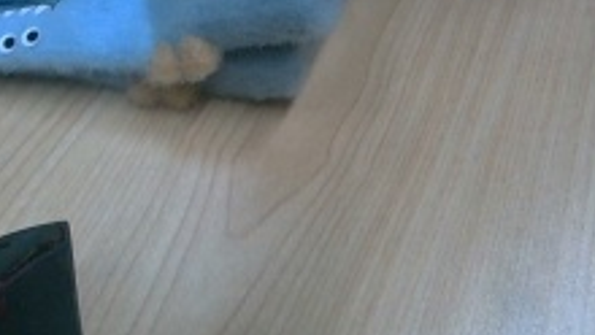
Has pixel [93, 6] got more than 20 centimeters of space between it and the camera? no
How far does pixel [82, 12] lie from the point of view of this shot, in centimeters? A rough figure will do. 16
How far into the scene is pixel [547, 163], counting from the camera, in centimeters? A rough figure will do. 15
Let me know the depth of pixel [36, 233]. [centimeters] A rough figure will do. 8
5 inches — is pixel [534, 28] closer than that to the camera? no
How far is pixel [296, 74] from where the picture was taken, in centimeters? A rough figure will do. 16
